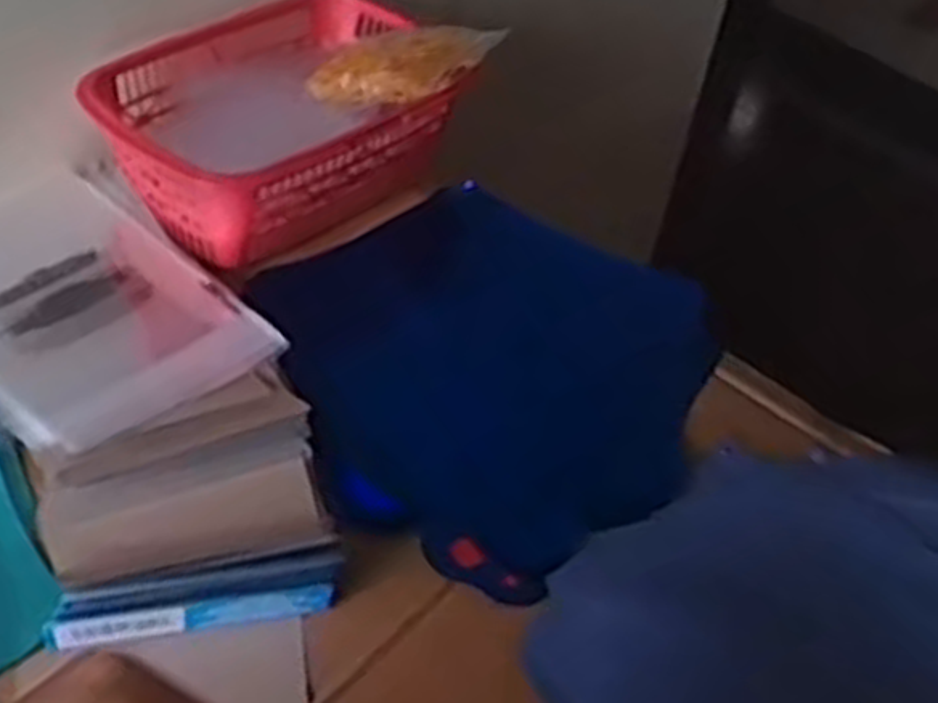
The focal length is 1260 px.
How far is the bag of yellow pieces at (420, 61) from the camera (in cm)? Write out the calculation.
Edge pixels: (308, 78), (484, 57)
Actual size ≈ 10.3 cm
Size in pixels = sqrt((484 - 308)^2 + (78 - 57)^2) = 177 px
Distance from the camera = focal length * actual size / size in pixels = 1260 * 10.3 / 177 = 73.3 cm
